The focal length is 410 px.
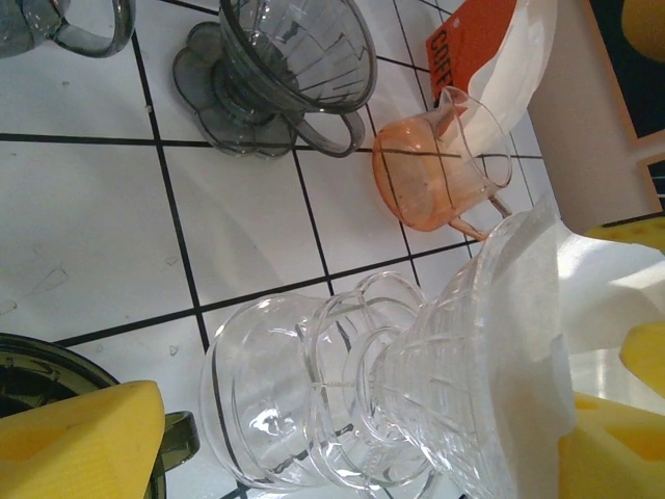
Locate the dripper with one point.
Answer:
(312, 396)

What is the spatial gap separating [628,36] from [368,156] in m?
0.518

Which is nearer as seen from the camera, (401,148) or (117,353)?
(117,353)

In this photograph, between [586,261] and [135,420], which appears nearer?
[135,420]

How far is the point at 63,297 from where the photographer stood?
0.624 ft

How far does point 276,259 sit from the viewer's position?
0.272 metres

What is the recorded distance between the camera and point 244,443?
22.8 cm

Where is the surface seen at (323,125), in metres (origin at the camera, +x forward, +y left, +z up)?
(0.332, 0.006, 0.102)

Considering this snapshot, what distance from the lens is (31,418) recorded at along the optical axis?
2.85 inches

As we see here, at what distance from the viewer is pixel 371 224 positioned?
0.341 m

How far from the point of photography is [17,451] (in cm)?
7.1

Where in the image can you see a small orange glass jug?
(435,173)

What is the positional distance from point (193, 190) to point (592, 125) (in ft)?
2.129

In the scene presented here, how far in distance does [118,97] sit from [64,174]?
57 mm

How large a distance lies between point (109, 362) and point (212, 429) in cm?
6.4

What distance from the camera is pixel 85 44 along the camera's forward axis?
194mm

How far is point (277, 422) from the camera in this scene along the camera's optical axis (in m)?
0.243

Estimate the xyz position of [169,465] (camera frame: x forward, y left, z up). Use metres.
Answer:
(0.145, 0.057, -0.076)

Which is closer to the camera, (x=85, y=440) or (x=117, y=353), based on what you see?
(x=85, y=440)
